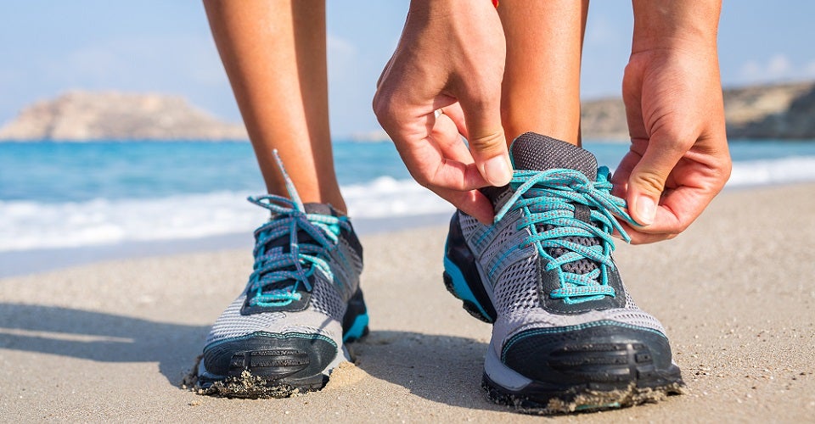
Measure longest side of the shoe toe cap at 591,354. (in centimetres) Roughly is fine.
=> 8 centimetres.
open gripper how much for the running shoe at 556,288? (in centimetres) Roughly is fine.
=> 8 centimetres.
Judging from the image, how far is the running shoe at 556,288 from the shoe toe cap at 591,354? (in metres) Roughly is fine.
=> 0.05 metres.
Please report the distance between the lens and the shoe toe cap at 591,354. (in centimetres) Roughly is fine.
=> 47 centimetres.
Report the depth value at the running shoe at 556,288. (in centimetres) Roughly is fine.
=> 52 centimetres.
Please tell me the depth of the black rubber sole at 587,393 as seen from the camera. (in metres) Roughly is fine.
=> 0.47 metres.
